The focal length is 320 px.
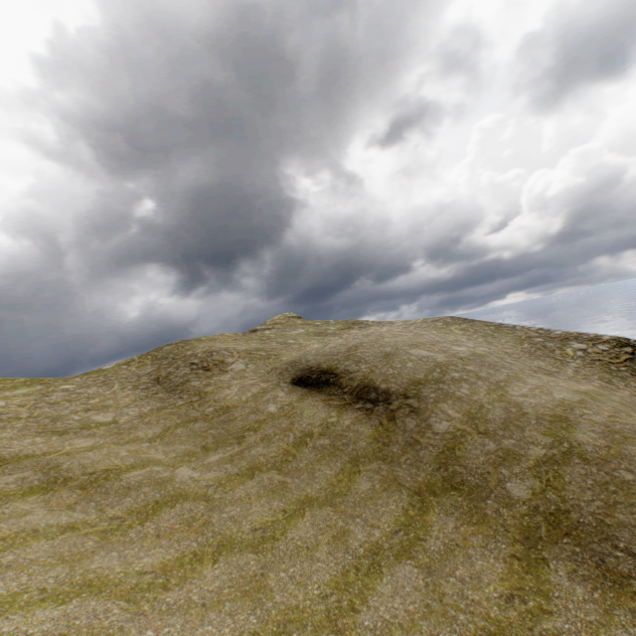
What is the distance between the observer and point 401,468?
12320mm

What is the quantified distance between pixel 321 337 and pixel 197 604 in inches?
1340

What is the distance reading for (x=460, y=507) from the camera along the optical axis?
10266mm

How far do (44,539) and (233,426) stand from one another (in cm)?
881

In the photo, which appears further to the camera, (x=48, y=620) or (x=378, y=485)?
(x=378, y=485)

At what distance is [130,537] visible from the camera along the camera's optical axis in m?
9.26

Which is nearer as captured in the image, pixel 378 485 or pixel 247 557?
pixel 247 557

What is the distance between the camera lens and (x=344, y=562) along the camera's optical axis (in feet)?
28.8

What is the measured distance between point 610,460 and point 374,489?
25.8ft

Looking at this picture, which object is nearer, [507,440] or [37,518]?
[37,518]

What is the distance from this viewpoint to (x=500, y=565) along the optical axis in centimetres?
842

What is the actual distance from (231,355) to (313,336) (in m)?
15.3

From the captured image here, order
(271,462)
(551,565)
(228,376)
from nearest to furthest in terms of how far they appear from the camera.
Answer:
1. (551,565)
2. (271,462)
3. (228,376)

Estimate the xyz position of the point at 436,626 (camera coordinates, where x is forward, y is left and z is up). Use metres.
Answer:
(7.09, -2.65, -6.88)

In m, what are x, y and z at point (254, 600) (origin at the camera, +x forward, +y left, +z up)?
(7.46, 1.48, -6.63)

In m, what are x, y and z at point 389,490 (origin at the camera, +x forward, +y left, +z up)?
(11.47, -2.56, -6.22)

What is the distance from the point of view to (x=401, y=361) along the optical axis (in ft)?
64.3

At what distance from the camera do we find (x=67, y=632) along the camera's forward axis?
5.79 metres

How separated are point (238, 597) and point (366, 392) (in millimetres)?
11380

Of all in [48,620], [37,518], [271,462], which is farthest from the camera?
[271,462]

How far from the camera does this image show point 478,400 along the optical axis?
1540cm

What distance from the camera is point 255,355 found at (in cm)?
2853

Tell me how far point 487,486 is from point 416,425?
386cm
